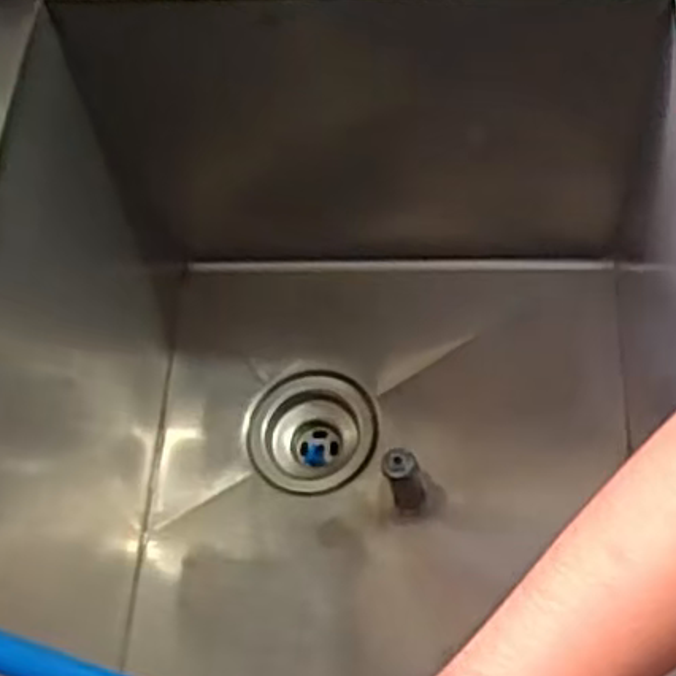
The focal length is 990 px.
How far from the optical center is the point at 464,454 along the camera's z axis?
2.852ft

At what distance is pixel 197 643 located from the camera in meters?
0.819

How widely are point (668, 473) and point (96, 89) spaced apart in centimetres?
58.1

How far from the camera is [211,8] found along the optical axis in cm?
67.7

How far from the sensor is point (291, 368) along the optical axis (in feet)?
3.119

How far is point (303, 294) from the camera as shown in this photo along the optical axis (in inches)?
38.37

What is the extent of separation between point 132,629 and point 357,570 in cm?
18.4

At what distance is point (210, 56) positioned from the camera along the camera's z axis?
725 mm

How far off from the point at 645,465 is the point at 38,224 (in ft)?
2.188

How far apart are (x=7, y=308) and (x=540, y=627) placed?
2.285ft

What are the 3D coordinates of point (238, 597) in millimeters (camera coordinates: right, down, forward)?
(-78, 213, 838)

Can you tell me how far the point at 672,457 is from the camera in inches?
11.73

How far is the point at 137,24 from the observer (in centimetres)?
69.3

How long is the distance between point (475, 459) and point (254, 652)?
24.3 centimetres

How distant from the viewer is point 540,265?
0.925 metres

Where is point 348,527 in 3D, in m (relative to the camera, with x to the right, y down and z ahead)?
(0.012, 0.162, 0.858)

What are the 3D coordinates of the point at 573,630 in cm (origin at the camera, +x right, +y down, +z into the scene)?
(7.6, 9.3, 31.2)
